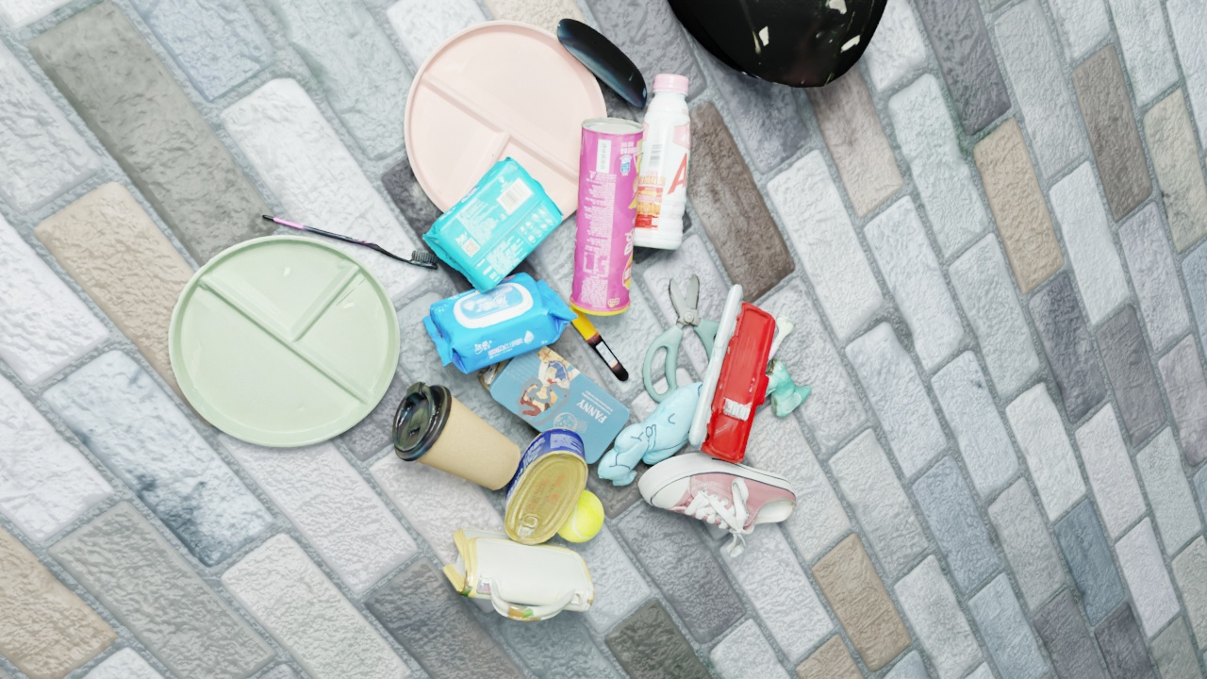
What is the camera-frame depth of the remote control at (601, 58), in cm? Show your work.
Edges: (559, 21), (646, 96)
True span across the line of sight ≈ 12.8 cm
Span in the image = √((646 - 559)² + (96 - 21)²) = 115 px
Focal length ≈ 870 px
Depth = focal length × true span / span in the image = 870 × 12.8 / 115 = 96.8 cm
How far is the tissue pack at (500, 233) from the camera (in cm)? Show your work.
Edges: (451, 267), (539, 183)
True span across the line of sight ≈ 13.1 cm
Span in the image = √((539 - 451)² + (267 - 183)²) = 122 px
Depth = focal length × true span / span in the image = 870 × 13.1 / 122 = 93.4 cm
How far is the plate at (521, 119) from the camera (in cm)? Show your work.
Edges: (404, 113), (607, 113)
True span across the line of sight ≈ 22.3 cm
Span in the image = 607 - 404 = 203 px
Depth = focal length × true span / span in the image = 870 × 22.3 / 203 = 95.6 cm
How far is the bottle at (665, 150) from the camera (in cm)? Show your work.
Edges: (672, 74), (656, 248)
True span across the line of sight ≈ 20.4 cm
Span in the image = √((672 - 656)² + (248 - 74)²) = 175 px
Depth = focal length × true span / span in the image = 870 × 20.4 / 175 = 101.4 cm
